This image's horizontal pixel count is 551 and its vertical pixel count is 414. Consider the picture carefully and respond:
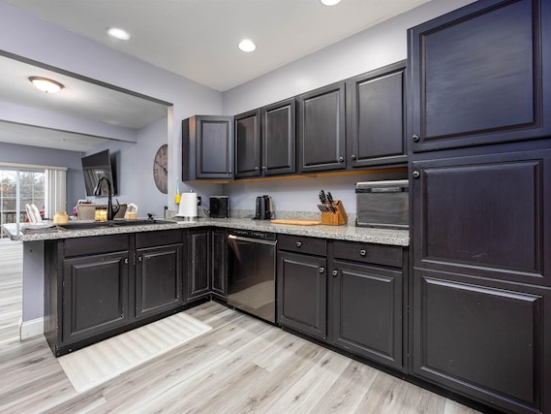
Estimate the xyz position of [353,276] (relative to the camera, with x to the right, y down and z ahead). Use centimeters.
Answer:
(54, 48, 180)

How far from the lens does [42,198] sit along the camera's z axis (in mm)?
7332

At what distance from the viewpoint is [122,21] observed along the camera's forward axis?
7.39 feet

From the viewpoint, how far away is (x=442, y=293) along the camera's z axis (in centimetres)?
146

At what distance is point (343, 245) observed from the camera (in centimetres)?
185

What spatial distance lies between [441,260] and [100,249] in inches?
95.0

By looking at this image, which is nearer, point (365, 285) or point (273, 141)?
point (365, 285)

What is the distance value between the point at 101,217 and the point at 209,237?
123 cm

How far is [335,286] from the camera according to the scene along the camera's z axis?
1891 millimetres

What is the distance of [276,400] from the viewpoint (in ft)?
4.89

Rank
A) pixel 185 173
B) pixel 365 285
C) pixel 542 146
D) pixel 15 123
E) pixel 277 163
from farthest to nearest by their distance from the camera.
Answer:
pixel 15 123 > pixel 185 173 > pixel 277 163 > pixel 365 285 > pixel 542 146

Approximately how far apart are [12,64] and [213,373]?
4.02 metres

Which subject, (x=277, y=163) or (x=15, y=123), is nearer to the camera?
(x=277, y=163)

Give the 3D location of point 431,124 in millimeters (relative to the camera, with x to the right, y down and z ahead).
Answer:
(909, -480, 1514)

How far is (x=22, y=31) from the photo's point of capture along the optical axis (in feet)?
6.86

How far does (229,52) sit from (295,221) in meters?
1.91

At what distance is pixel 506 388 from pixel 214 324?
6.75ft

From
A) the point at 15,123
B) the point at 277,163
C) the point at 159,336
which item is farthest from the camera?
the point at 15,123

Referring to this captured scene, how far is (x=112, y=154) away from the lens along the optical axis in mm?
6610

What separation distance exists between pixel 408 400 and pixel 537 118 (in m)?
1.61

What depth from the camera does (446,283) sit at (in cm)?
145

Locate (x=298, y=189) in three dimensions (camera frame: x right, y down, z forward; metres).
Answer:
(0.26, -0.20, 2.94)

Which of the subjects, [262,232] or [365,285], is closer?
[365,285]
